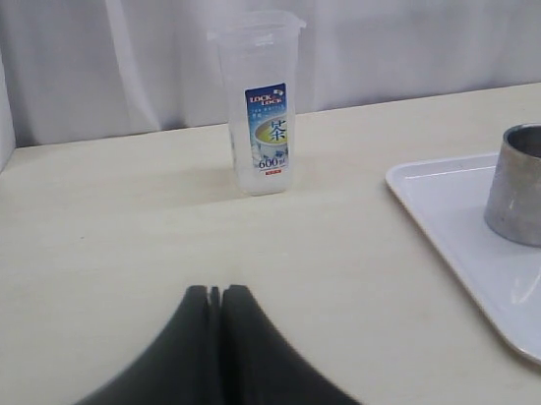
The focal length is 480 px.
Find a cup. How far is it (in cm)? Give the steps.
Position in the image: (513, 206)
Opposite edges: (512, 127), (512, 241)
Size in the image = 241 - 127 = 114 px
Actual size ≈ 9.5 cm
Distance from the camera = focal length · actual size / size in the image = 480 · 9.5 / 114 = 40.0 cm
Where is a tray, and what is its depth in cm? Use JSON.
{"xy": [444, 192], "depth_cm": 48.0}
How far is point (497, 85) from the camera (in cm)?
69.4
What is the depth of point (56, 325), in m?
0.380
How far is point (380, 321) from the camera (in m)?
0.350
